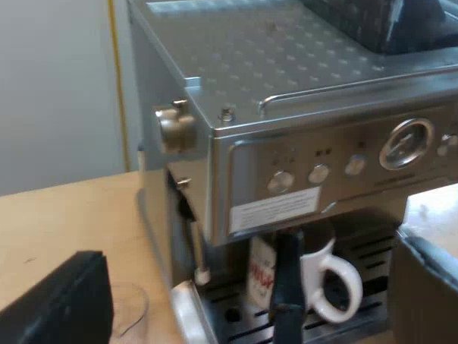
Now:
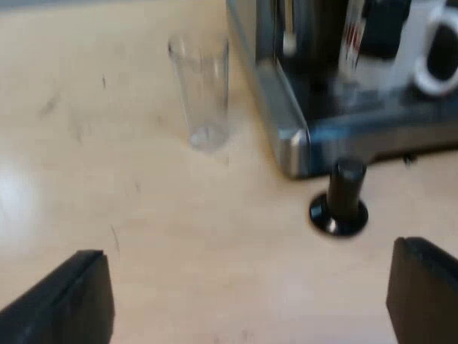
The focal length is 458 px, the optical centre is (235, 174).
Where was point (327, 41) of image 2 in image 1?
[236, 263]
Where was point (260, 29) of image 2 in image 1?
[175, 261]
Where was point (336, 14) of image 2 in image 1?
[242, 244]
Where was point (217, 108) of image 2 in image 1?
out of view
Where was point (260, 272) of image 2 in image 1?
out of view
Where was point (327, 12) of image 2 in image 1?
[234, 244]
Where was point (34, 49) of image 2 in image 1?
out of view
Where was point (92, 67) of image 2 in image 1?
[5, 287]
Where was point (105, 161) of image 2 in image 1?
out of view
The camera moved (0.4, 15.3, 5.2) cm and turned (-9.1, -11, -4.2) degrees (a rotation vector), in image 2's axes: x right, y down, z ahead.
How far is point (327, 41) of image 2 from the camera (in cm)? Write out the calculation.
Same point in image 1: (236, 263)
Lens distortion: small
Corrected for the turn = (236, 263) rotated by (9.1, 11, 4.2) degrees = (320, 193)
Disparity in y = 193 - 41 = 152 px
Pixels from centre = 193 - 174 = 19 px
Depth = (focal length * move down - pixels from centre * move ahead) / disparity = (458 * 15.3 - 19 * 5.2) / 152 = (7007.4 - 98.8) / 152 = 6908.6 / 152 = 45.5 cm
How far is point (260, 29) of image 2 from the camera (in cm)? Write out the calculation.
Same point in image 1: (175, 261)
Lens distortion: small
Corrected for the turn = (175, 261) rotated by (9.1, 11, 4.2) degrees = (260, 185)
Disparity in y = 185 - 29 = 156 px
Pixels from centre = 185 - 174 = 11 px
Depth = (focal length * move down - pixels from centre * move ahead) / disparity = (458 * 15.3 - 11 * 5.2) / 156 = (7007.4 - 57.2) / 156 = 6950.2 / 156 = 44.6 cm
